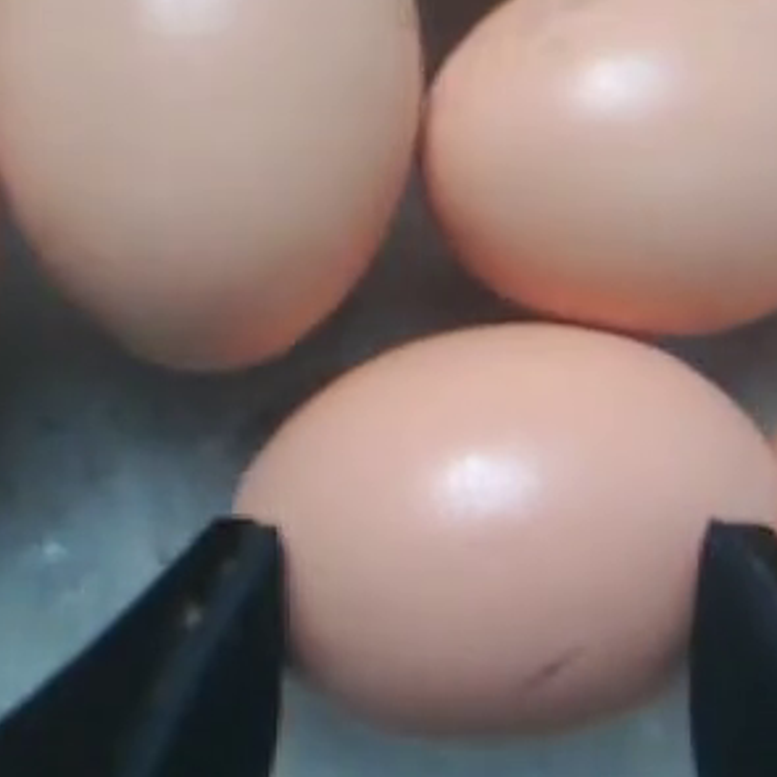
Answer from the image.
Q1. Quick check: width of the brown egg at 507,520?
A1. 48 mm

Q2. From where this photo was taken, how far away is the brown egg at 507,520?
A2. 112 mm

